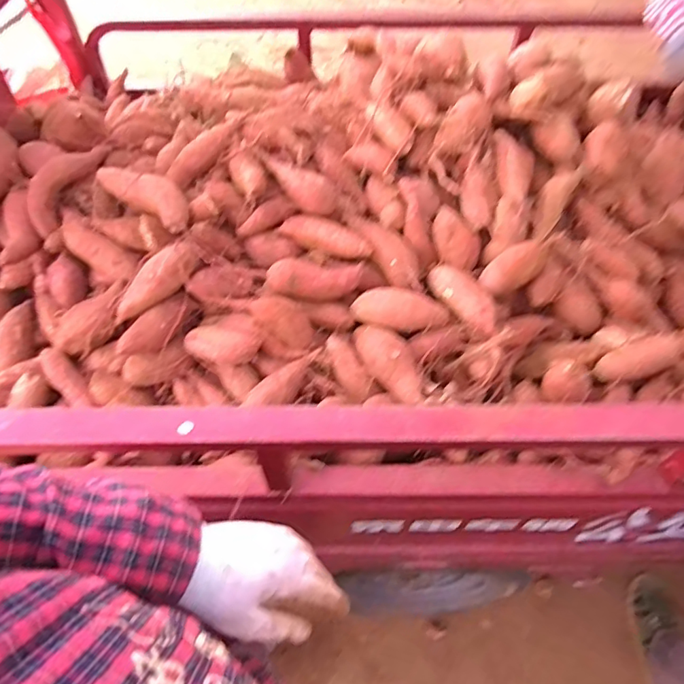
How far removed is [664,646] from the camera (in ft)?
3.842

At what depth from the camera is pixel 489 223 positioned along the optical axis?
2.387ft

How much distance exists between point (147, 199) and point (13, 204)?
0.219 meters

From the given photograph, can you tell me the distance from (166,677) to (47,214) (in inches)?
27.24

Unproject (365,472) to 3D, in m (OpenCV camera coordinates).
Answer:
(0.028, 0.156, 0.621)

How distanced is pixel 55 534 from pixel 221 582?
11.6cm

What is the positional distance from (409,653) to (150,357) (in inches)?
39.30

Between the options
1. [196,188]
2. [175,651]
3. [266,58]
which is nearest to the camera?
[175,651]

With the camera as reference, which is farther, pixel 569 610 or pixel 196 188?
pixel 569 610

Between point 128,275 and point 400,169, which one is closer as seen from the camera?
point 128,275

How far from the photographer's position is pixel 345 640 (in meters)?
1.258

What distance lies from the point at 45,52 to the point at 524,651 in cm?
169.9

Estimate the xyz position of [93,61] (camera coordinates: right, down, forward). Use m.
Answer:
(-0.534, -0.602, 1.116)

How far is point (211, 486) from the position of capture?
0.618m

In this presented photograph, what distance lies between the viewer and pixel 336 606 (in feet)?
1.382

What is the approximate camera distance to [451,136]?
73.7 centimetres

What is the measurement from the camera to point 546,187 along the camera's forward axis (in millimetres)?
754

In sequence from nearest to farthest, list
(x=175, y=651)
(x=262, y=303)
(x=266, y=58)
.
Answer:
(x=175, y=651) < (x=262, y=303) < (x=266, y=58)

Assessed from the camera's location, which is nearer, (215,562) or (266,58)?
(215,562)

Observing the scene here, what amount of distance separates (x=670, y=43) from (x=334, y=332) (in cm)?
93.3

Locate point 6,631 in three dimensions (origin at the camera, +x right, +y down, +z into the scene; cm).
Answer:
(-12.6, 10.8, 19.4)

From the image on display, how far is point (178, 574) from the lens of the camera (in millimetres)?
360

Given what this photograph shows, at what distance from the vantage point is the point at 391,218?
73.6 centimetres
